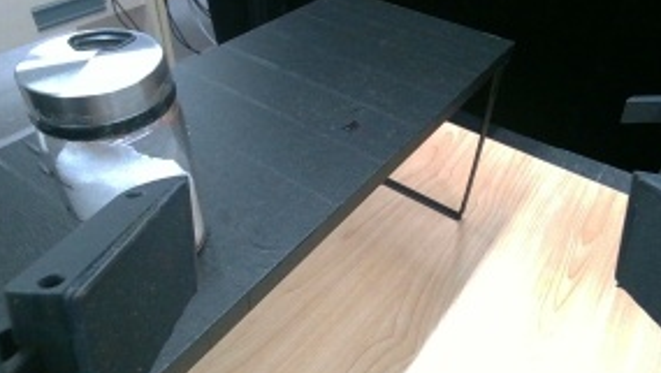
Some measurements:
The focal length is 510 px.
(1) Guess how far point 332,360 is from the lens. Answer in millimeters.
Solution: 499 millimeters.
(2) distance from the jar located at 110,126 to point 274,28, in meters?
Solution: 0.33 meters or so.
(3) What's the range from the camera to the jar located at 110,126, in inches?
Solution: Around 8 inches.
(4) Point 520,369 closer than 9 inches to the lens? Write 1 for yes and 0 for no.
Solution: 0
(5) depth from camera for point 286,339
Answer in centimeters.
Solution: Roughly 52 centimeters.
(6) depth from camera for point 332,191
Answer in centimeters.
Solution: Roughly 33 centimeters from the viewpoint.
